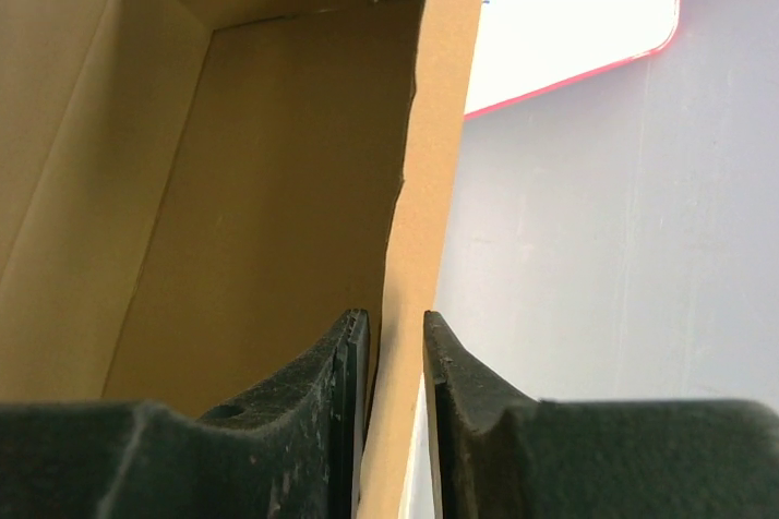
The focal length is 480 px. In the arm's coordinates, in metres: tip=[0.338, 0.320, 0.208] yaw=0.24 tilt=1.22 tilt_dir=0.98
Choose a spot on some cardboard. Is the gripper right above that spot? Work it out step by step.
Cardboard: pixel (192, 140)
Where the gripper would land: (63, 270)
Gap right in the picture ≈ 0.064 m
Gap up in the picture ≈ 0.065 m
Picture right, in the arm's axes = (cos(yaw), sin(yaw)) = (cos(0.24), sin(0.24)) = (0.971, 0.238)
Picture up, in the arm's axes = (-sin(yaw), cos(yaw)) = (-0.238, 0.971)
Move = gap right * picture right + gap up * picture up = 0.064 * (0.971, 0.238) + 0.065 * (-0.238, 0.971) = (0.047, 0.078) m
Target = tip + move = (0.338, 0.320) + (0.047, 0.078) = (0.385, 0.398) m
Distance to move = sqrt(0.047^2 + 0.078^2) = 0.091 m
Lined up (within 0.02 m)? 0.091 >= 0.02, so no
